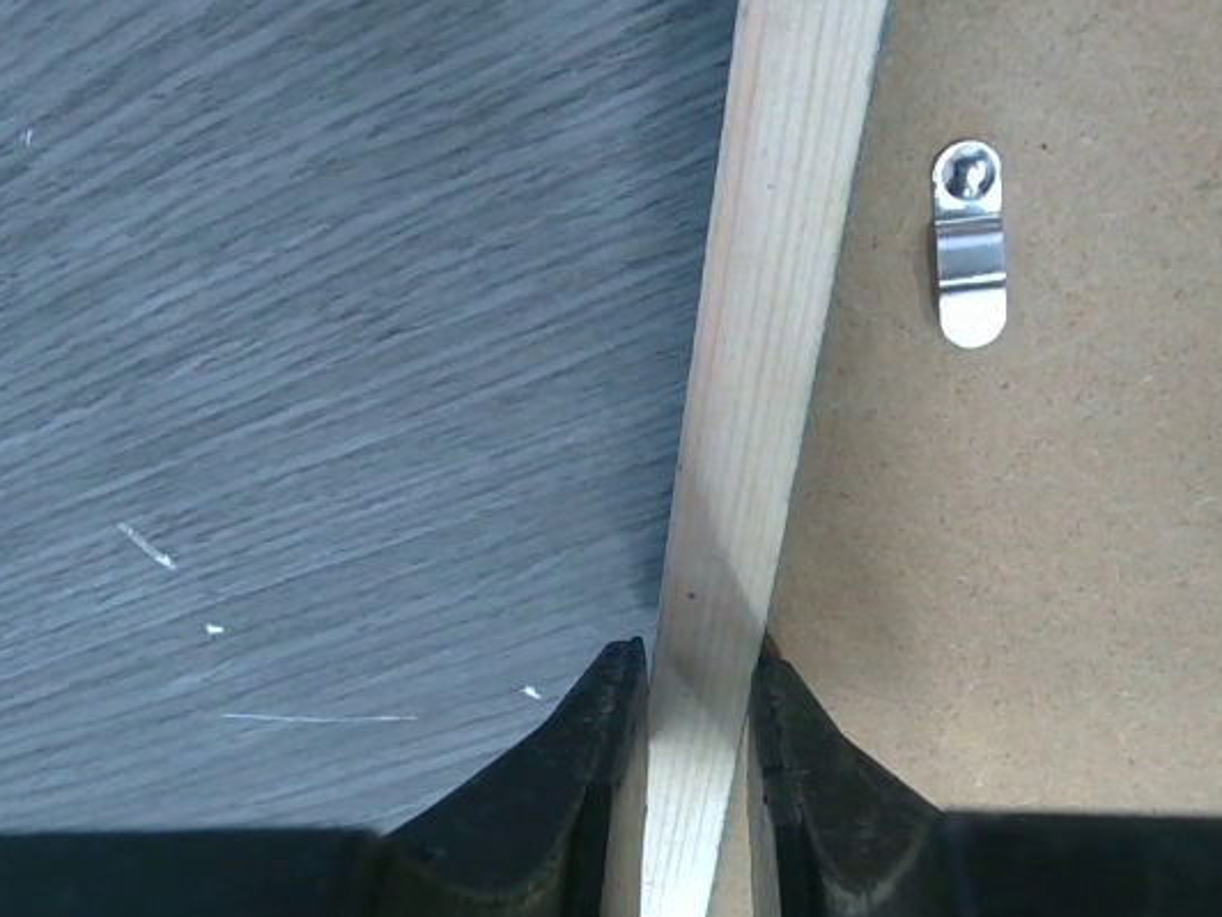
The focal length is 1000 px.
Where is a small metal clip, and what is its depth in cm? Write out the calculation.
Position in the image: (972, 270)
Endpoints: (963, 141), (975, 347)
Apparent size = sqrt((975 - 963)^2 + (347 - 141)^2) = 206 px
True size ≈ 2.5 cm
Distance from the camera = focal length * true size / apparent size = 1000 * 2.5 / 206 = 12.1 cm
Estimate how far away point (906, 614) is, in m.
0.15
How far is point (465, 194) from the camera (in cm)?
12.8
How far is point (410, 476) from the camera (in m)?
0.15
